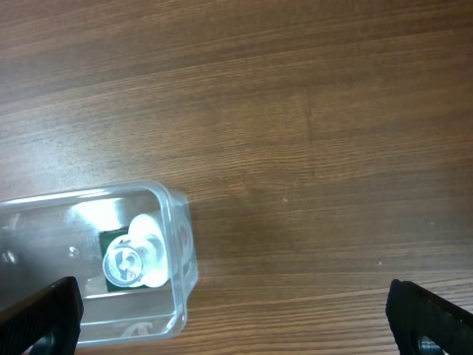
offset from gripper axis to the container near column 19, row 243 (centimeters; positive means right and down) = -27, 16
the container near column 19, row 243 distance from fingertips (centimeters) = 40
